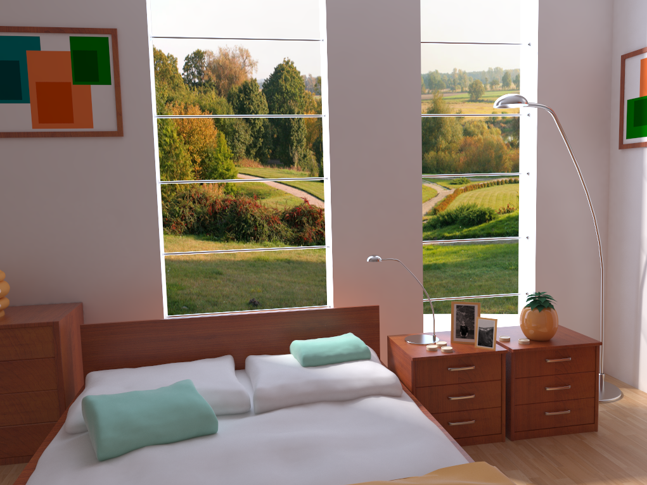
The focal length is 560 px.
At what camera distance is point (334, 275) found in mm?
3041

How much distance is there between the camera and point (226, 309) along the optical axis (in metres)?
5.04

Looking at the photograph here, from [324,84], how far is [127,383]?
1.80 metres

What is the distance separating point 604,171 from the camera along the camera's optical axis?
3.27 metres

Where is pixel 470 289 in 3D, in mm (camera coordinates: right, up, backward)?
(1343, -426, -5134)

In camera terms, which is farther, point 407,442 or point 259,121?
point 259,121

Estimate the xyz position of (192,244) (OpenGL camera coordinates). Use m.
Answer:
(-1.14, -0.01, -4.90)

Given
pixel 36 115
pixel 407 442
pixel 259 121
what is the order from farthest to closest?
1. pixel 259 121
2. pixel 36 115
3. pixel 407 442

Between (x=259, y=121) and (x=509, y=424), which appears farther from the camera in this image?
(x=259, y=121)

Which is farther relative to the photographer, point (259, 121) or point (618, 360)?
point (259, 121)

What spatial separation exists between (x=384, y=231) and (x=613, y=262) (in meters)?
1.39

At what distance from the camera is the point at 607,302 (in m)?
3.34

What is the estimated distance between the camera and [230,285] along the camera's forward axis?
16.5 feet

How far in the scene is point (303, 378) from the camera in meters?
2.28

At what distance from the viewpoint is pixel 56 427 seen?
2.14 metres

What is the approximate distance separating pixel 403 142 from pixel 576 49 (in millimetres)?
1136

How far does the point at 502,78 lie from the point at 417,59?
2223 millimetres

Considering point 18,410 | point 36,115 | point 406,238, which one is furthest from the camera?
point 406,238

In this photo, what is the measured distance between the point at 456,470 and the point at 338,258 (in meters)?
1.55

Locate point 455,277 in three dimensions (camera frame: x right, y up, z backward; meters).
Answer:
(1.20, -0.32, -5.14)

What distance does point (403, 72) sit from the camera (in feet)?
9.85

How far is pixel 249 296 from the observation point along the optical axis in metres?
5.07

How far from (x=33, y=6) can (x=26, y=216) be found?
997 mm
